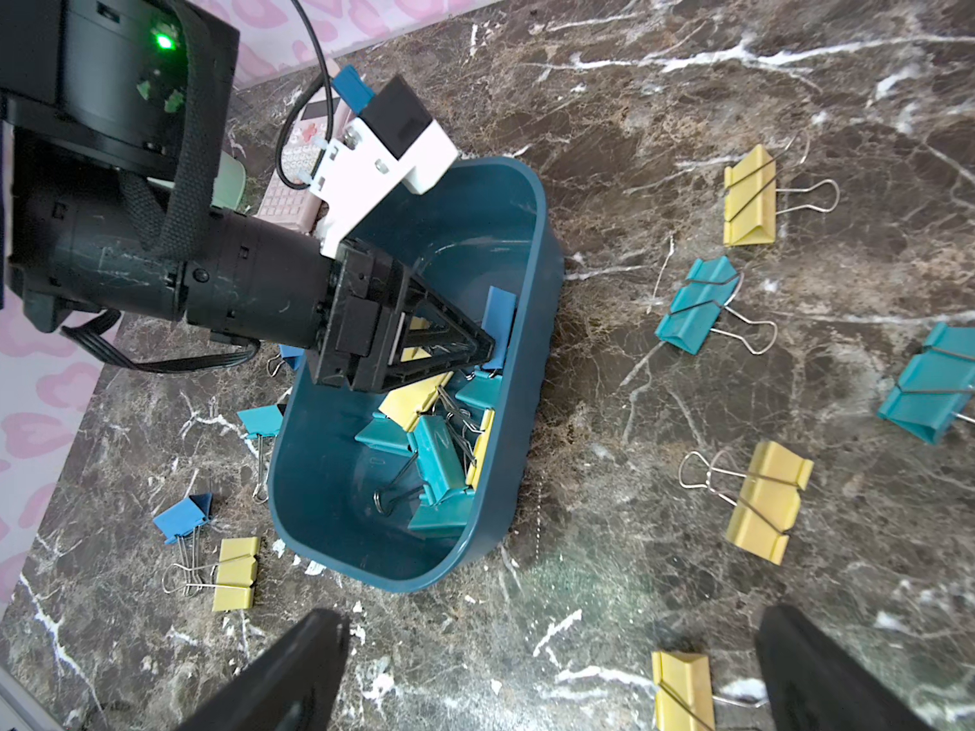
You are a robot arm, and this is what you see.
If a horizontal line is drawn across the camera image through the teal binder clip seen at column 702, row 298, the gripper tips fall below it.
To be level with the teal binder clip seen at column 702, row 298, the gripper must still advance 17.6 cm.
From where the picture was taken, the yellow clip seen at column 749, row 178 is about 25.6 cm away.
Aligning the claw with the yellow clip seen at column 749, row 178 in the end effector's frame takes 11.9 cm right and 7.7 cm up.
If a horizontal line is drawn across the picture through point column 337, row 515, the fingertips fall below it.
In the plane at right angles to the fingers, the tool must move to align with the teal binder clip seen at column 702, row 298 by 8.6 cm right and 2.1 cm up.
